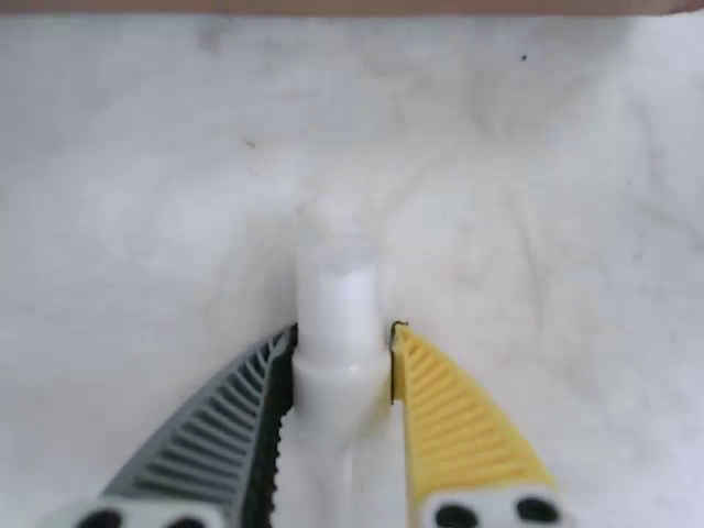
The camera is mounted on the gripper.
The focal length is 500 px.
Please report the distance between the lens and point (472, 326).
Approximately 13.2 centimeters
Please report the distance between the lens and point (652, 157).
Approximately 12.7 centimeters
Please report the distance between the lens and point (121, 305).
Approximately 12.9 centimeters
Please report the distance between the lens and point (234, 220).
Approximately 12.8 centimeters
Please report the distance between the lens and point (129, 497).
Approximately 7.6 centimeters
